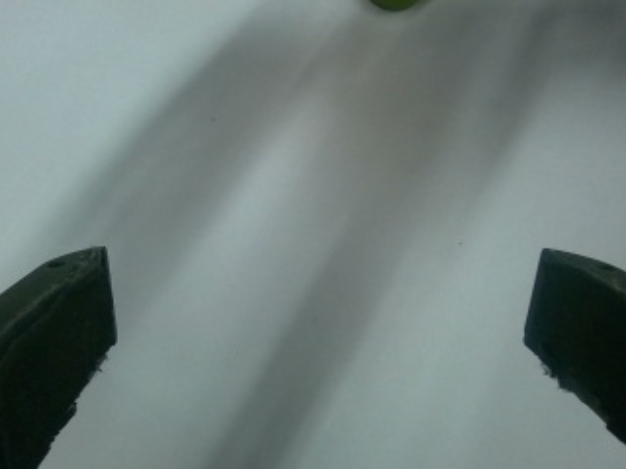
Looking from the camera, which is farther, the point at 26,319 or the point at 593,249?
the point at 593,249

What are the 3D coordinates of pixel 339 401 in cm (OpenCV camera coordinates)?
(1.0, 6.5, 16.7)

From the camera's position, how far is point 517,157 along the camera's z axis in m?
0.204

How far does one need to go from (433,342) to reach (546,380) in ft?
0.154

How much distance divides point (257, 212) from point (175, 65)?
88mm

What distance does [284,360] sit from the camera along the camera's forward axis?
17.0cm

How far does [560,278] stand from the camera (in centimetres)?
8.4

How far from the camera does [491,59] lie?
0.719ft

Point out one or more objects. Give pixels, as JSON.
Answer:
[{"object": "green phone", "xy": [396, 2]}]

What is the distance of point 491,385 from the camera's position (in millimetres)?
174

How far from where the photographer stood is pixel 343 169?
0.642ft

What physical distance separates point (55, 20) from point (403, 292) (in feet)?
0.717

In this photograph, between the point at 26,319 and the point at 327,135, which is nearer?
the point at 26,319

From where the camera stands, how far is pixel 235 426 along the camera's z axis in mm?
161

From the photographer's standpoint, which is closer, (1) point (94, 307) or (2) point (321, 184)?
(1) point (94, 307)

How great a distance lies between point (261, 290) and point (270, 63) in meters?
0.113

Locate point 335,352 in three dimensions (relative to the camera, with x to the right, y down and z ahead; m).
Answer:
(0.009, 0.048, 0.172)

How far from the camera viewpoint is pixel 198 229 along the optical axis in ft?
0.598
